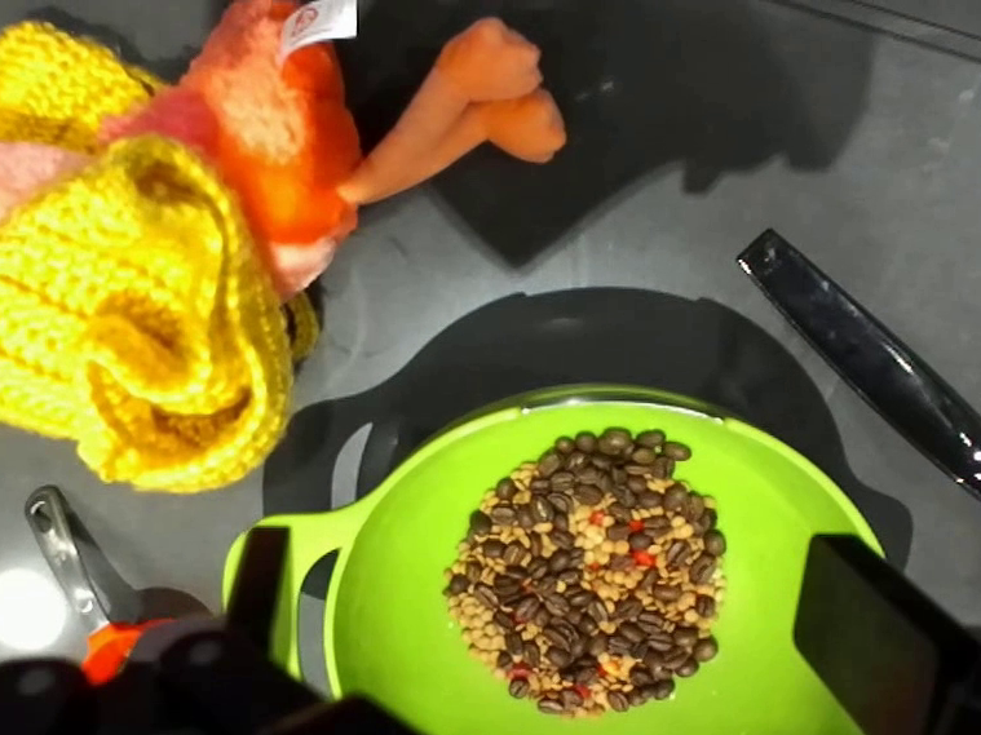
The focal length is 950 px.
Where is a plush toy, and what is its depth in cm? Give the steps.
Position in the image: (92, 221)
Endpoints: (183, 76), (227, 482)
Apparent size = sqrt((227 - 183)^2 + (482 - 76)^2) = 408 px
Actual size ≈ 13.4 cm
Depth = focal length * actual size / apparent size = 950 * 13.4 / 408 = 31.2 cm
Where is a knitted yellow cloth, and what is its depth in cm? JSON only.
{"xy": [102, 337], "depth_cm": 29.5}
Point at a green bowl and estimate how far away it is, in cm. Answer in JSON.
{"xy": [752, 714], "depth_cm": 37.3}
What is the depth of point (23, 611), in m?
0.451
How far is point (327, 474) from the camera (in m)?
0.406
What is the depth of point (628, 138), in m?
0.348
